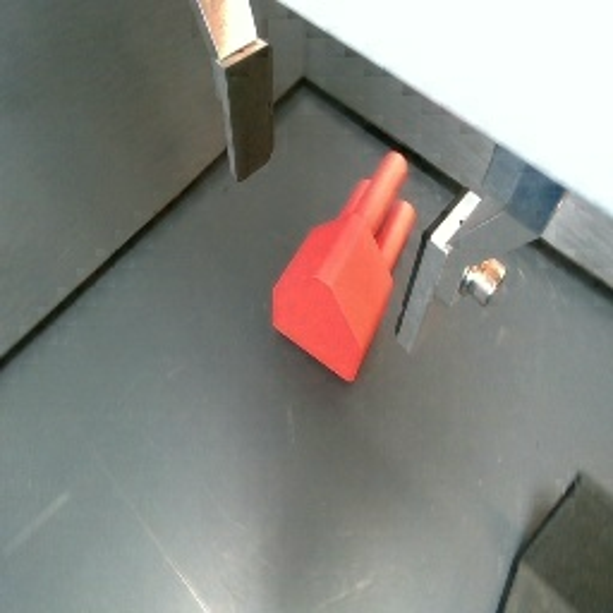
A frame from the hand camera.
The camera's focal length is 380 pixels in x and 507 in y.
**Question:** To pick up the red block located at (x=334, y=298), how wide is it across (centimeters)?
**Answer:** approx. 4.9 centimeters

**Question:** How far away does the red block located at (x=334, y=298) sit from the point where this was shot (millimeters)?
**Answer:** approx. 175 millimeters

